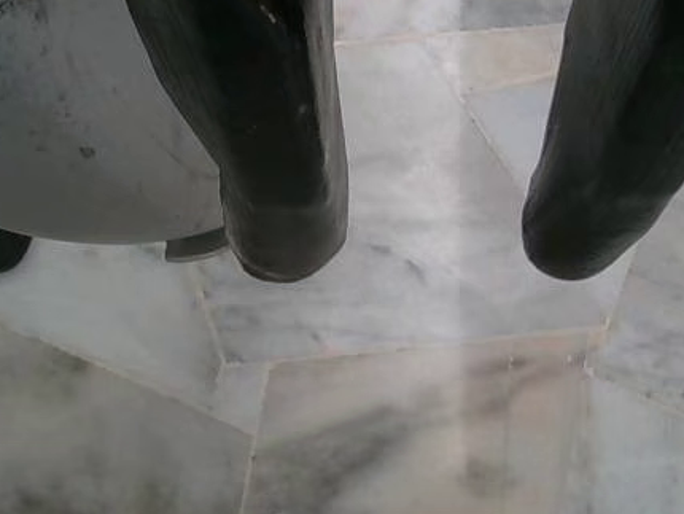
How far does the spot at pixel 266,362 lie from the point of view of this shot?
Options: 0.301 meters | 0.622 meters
0.622 meters
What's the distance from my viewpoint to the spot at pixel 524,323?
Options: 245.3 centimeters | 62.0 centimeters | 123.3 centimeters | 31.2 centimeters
62.0 centimeters
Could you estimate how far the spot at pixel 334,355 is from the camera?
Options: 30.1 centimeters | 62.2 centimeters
62.2 centimeters
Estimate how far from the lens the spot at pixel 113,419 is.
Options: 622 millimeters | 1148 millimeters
622 millimeters
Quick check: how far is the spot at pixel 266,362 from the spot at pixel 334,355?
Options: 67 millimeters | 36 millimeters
67 millimeters
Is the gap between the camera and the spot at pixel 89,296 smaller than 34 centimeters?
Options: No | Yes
No
